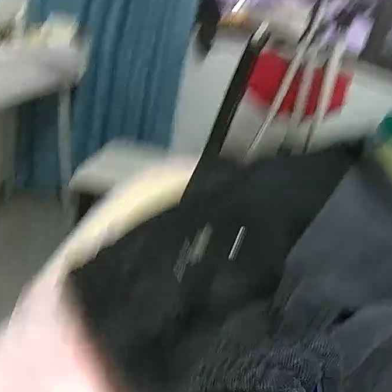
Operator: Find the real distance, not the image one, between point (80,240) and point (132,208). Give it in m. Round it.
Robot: Best guess: 0.1 m.
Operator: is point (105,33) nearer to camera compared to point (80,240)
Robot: nope
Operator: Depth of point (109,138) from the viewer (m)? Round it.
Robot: Maybe 2.1 m.
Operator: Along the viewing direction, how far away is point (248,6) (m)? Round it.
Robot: Close to 2.0 m.
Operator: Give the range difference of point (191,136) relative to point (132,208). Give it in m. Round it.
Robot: 1.5 m farther.
